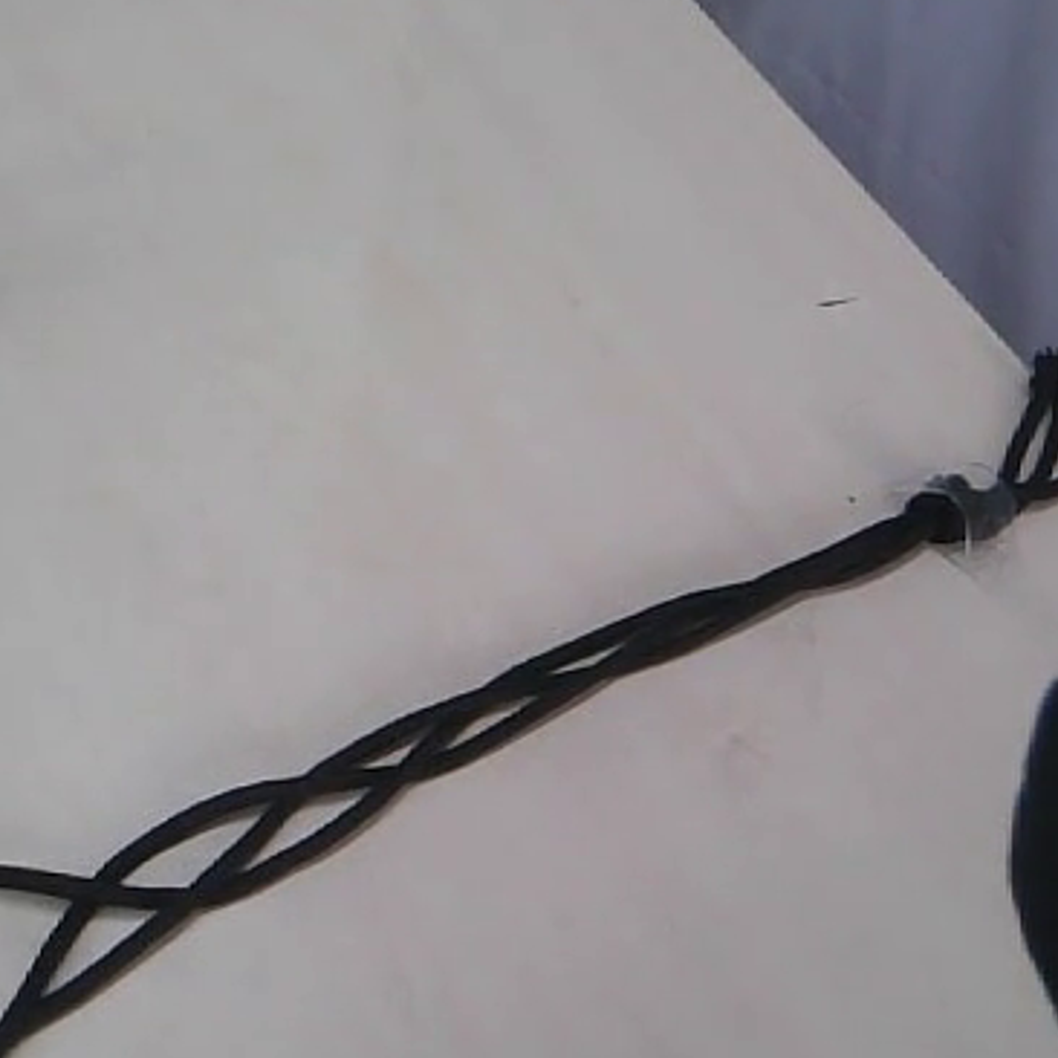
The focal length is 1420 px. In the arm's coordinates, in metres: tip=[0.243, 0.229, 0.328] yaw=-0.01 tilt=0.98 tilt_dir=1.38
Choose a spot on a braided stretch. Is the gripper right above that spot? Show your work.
Braided stretch: at (357, 781)
Spot straight below the gripper: below the picture
Offset right in the picture ~ 0.077 m
Offset up in the picture ~ 0.127 m
Picture right, in the arm's axes = (cos(yaw), sin(yaw)) = (cos(-0.01), sin(-0.01)) = (1.000, -0.010)
Picture up, in the arm's axes = (-sin(yaw), cos(yaw)) = (0.010, 1.000)
Move = offset right * picture right + offset up * picture up = 0.077 * (1.000, -0.010) + 0.127 * (0.010, 1.000) = (0.078, 0.126) m
New position = tip + move = (0.243, 0.229) + (0.078, 0.126) = (0.321, 0.355) m
Length of the move = sqrt(0.078**2 + 0.126**2) = 0.148 m
Lined up (within 0.02 m)? 0.148 >= 0.02, so no
